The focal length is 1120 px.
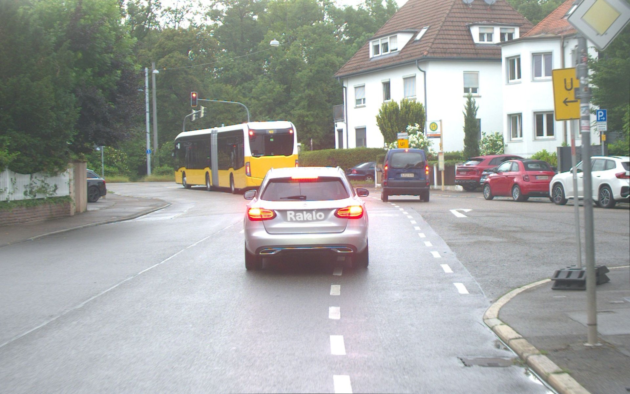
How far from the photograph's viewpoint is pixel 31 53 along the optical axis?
3219 cm

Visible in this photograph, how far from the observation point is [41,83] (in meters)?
32.4

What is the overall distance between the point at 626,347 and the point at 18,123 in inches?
972

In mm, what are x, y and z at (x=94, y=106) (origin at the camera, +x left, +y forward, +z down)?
(7033, 36221, -2754)

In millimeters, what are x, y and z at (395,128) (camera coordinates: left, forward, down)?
(-4552, 61703, -3514)

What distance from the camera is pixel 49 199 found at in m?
33.5

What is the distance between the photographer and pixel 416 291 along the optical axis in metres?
14.5

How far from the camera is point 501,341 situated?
10374 millimetres

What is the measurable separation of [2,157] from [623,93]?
2378 cm

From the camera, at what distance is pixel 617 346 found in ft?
31.6

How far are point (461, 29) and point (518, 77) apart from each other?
9.85 m

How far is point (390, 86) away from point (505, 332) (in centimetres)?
6376

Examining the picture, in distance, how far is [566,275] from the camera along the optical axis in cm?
1596

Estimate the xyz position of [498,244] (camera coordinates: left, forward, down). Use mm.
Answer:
(-3362, 20310, 922)

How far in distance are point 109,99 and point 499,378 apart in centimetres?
2870

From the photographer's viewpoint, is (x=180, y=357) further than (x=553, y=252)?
No

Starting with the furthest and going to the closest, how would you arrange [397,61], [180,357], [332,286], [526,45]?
[397,61]
[526,45]
[332,286]
[180,357]

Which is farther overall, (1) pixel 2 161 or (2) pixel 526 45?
(2) pixel 526 45

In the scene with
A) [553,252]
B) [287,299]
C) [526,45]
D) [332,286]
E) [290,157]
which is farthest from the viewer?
[526,45]

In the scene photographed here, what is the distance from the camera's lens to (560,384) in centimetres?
813

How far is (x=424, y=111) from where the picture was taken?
6121 cm

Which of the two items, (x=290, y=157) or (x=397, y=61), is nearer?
(x=290, y=157)

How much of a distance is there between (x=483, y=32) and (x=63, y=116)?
4210cm
